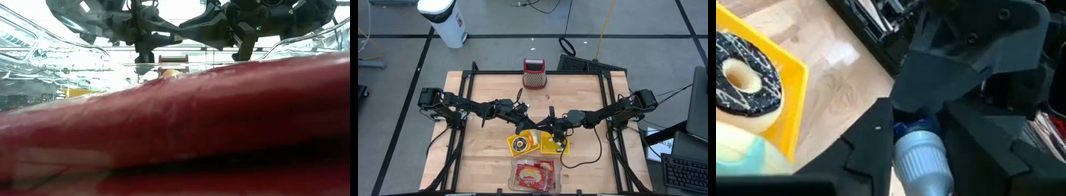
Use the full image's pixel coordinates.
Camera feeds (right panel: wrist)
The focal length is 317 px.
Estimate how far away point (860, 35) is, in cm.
53.6
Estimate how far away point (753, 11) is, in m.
0.365
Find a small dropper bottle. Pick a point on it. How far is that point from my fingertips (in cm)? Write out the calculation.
Where the fingertips would meet: at (915, 110), depth ≈ 10.9 cm
Small dropper bottle: at (920, 166), depth ≈ 8.9 cm
Ahead = object depth - fingertip depth = 8.9 - 10.9 = -2.0 cm
Right of the fingertips ≈ -0.1 cm
Down from the fingertips ≈ 1.2 cm
Total distance = sqrt(ahead^2 + right^2 + down^2) = sqrt((-2.0)^2 + (-0.1)^2 + 1.2^2) = 2.3 cm
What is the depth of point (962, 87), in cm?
12.0
